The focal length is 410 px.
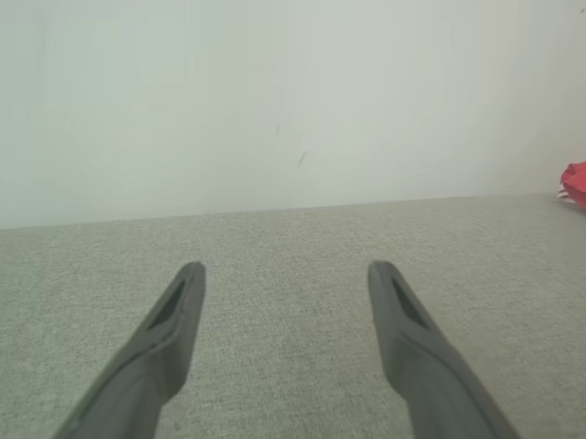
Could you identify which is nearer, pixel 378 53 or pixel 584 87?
pixel 378 53

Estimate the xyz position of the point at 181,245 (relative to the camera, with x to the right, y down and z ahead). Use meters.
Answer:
(-0.077, 0.019, 0.280)

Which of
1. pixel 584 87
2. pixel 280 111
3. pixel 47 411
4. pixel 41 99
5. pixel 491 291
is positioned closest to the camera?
pixel 47 411

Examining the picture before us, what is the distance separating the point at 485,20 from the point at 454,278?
434 mm

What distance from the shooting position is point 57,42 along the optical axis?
40.9 cm

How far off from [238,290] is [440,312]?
0.115 m

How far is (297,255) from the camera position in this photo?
0.276 metres

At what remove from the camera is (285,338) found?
195 mm

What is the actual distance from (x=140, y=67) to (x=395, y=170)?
0.356m

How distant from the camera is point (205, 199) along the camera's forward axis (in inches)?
20.44

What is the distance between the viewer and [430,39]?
1.750 ft

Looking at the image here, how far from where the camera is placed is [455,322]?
0.706 ft

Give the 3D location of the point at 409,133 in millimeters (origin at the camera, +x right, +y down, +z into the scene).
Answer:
(161, -117, 576)

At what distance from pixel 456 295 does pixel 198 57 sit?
370mm

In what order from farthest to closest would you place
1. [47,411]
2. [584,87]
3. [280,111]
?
1. [584,87]
2. [280,111]
3. [47,411]

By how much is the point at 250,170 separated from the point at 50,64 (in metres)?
0.240

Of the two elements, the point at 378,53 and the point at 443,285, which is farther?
the point at 378,53

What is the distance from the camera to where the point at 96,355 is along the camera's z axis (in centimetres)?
17.5

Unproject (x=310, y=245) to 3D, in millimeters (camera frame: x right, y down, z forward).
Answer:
(13, 19, 292)

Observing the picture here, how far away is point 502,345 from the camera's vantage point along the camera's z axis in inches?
7.94

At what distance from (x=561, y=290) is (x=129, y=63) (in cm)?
44.1

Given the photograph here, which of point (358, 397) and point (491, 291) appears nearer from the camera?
point (358, 397)

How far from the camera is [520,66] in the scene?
58.6 cm
